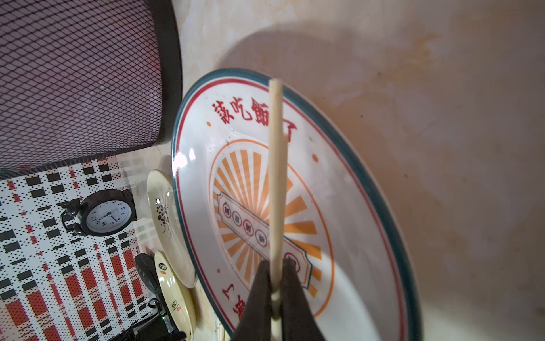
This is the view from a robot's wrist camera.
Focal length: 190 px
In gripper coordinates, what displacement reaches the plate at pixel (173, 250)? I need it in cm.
Left 16.1 centimetres, down 15.5 centimetres and forward 15.1 centimetres.
